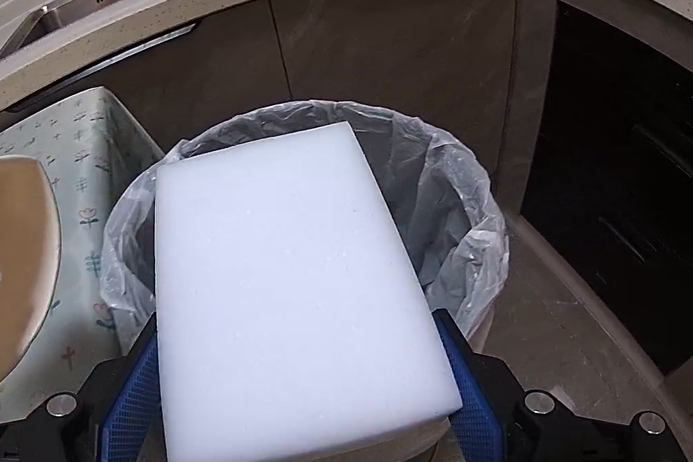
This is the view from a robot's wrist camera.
(1) Look at the trash bin at pixel 435,186. Is the plain white foam block at pixel 299,343 farther from the camera than that, or closer?
Solution: Closer
(2) Does the plain white foam block at pixel 299,343 appear to the left or to the right of the trash bin at pixel 435,186 in the frame?
Solution: Left
(3) Looking at this image, is the plain white foam block at pixel 299,343 narrow enough for a gripper whose fingers open to 10 centimeters?
Solution: Yes
(4) Which way, up or down in the image, would the trash bin at pixel 435,186 have to slide to end up at the plain white foam block at pixel 299,343?
Solution: Down
